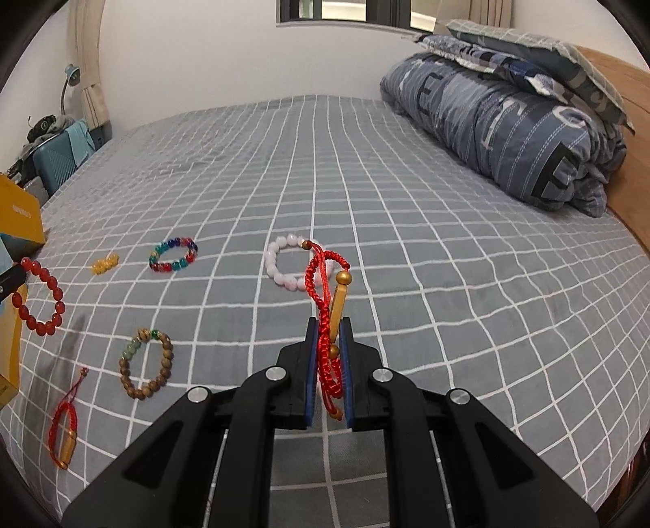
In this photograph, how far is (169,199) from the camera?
0.377 m

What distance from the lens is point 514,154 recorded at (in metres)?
0.358

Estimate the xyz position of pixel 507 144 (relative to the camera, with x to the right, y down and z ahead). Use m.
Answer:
(0.351, -0.240, 0.366)

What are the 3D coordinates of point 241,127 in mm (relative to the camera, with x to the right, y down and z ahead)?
(-310, -470, 727)

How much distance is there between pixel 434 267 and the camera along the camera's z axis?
9.54 inches

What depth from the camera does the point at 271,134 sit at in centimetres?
66.9

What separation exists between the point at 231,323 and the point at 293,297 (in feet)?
0.193

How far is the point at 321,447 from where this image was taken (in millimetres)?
127

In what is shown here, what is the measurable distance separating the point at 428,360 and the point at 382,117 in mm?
878

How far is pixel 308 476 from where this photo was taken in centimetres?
11.2

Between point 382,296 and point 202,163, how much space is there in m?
0.537

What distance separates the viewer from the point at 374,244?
271mm

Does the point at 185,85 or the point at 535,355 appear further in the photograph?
the point at 185,85

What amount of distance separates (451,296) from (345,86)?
1067 mm

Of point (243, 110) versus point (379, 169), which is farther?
point (243, 110)

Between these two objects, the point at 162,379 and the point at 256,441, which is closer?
the point at 256,441

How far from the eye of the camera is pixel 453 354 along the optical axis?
0.174m

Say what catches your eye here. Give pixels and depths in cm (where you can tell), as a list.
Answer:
- gold charm (340, 304): 11.8 cm
- brown wooden bead bracelet (146, 363)
